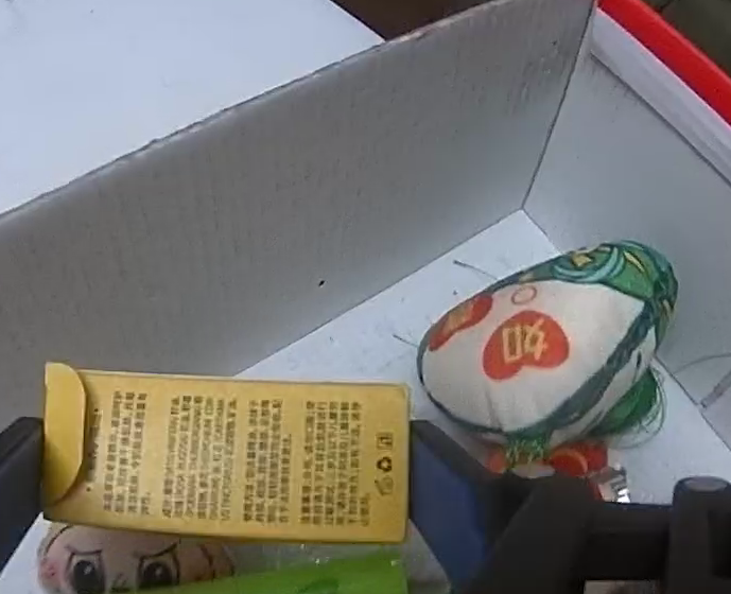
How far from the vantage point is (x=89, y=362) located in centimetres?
19.1

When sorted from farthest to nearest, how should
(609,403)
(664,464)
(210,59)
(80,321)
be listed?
(210,59) → (664,464) → (609,403) → (80,321)

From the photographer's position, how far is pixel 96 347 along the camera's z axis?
0.618 feet

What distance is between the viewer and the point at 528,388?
19.2cm

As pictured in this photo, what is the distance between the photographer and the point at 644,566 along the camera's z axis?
0.09 m

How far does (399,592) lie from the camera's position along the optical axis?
181 millimetres

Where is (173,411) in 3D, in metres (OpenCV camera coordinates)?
(-0.035, 0.021, 0.142)

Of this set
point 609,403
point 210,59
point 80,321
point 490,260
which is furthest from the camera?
point 210,59

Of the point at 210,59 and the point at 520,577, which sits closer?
the point at 520,577

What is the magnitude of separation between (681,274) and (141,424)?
0.571ft

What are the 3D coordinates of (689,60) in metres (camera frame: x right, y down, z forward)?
(0.089, -0.061, 0.195)

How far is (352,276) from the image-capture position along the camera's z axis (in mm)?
246

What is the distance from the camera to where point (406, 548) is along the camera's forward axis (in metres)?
0.21

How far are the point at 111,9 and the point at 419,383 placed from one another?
0.23 meters

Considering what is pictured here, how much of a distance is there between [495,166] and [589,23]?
5.7 centimetres

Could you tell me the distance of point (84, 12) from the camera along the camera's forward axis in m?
0.33

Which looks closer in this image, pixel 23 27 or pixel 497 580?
pixel 497 580

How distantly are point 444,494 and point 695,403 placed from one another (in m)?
0.17

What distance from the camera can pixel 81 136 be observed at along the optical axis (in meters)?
0.29

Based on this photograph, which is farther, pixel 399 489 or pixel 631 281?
pixel 631 281

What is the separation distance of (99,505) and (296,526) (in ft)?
0.12

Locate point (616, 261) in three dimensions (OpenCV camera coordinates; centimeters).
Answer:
(6.8, -0.9, 20.6)

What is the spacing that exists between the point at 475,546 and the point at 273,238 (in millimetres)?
113
